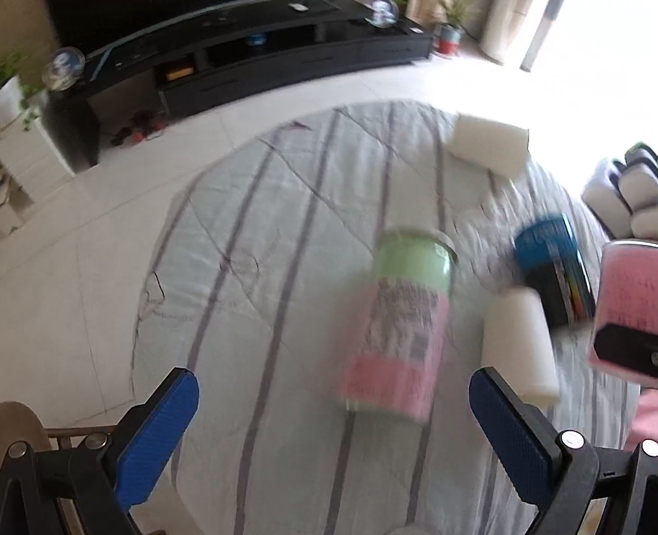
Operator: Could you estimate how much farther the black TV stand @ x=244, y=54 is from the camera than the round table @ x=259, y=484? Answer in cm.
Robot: Relative to the round table @ x=259, y=484, the black TV stand @ x=244, y=54 is further back by 107.7 centimeters.
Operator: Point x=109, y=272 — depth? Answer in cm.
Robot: Looking through the camera, point x=109, y=272 is about 103.4 centimeters away.
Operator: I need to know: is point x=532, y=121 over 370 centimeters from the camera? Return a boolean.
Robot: False
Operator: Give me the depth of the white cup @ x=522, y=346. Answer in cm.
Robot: The photo places the white cup @ x=522, y=346 at a depth of 20.2 centimeters.
